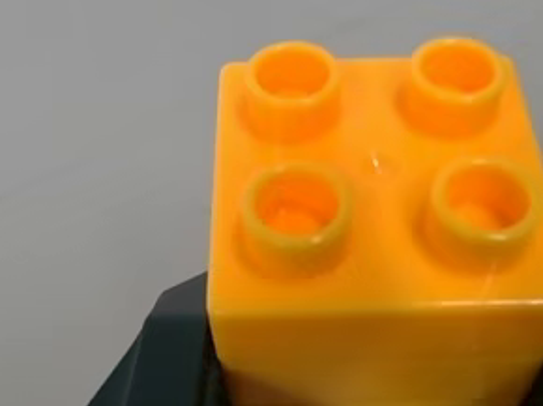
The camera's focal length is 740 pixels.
Camera-to-point (214, 324) range in cm? A rough figure will do. Reply in plain English.
7 cm.
Locate the orange-yellow cube with one point.
(388, 238)
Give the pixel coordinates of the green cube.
I can't answer that: there isn't a green cube in the photo.
